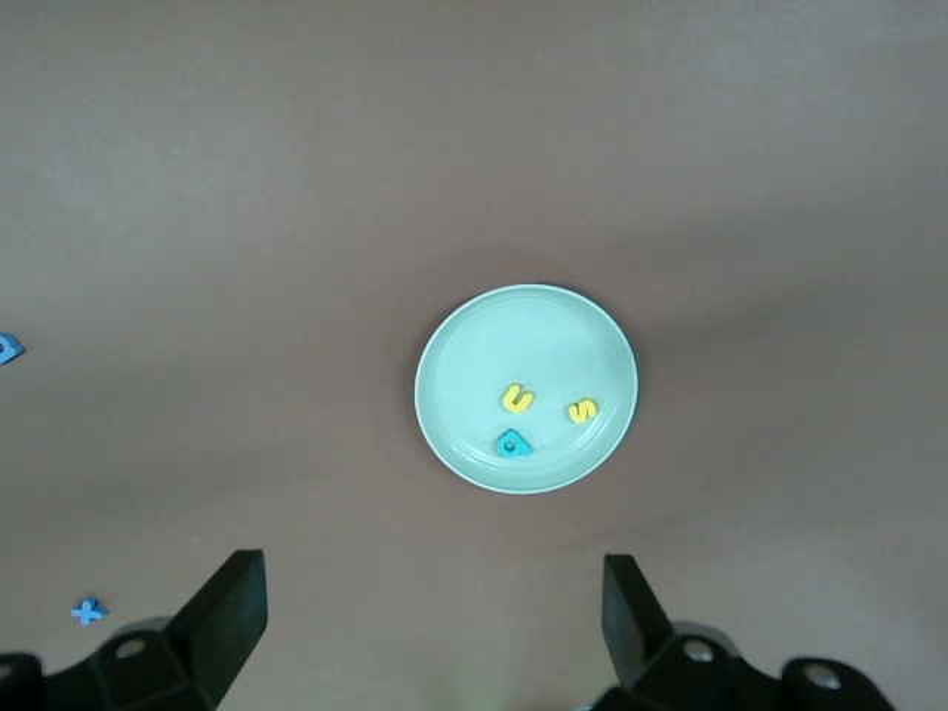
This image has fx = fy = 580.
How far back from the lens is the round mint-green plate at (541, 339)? 515 mm from the camera.
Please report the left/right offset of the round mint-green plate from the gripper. My estimate is 71 mm right.
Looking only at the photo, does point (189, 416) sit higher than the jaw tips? Yes.
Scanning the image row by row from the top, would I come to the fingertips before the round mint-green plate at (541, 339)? No.
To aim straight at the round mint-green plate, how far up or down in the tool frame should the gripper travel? 35 mm up in the wrist view.
